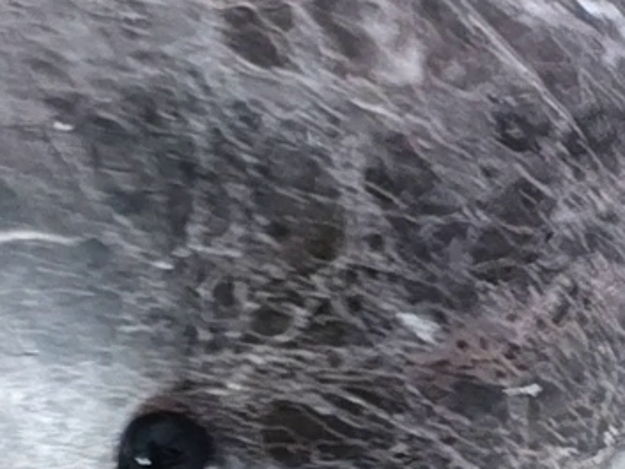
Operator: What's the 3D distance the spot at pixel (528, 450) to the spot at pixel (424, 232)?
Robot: Roughly 5.6 centimetres.
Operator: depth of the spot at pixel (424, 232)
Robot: Roughly 11.8 centimetres.
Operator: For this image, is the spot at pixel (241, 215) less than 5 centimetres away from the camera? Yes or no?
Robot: No.
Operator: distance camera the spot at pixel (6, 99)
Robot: Roughly 10.5 centimetres.
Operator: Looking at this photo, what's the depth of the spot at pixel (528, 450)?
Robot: Roughly 12.6 centimetres.
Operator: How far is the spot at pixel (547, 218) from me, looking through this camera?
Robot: Roughly 12.1 centimetres.
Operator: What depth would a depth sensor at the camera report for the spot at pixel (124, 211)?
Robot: Roughly 11.0 centimetres.
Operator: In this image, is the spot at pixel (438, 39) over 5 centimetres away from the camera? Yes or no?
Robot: Yes.
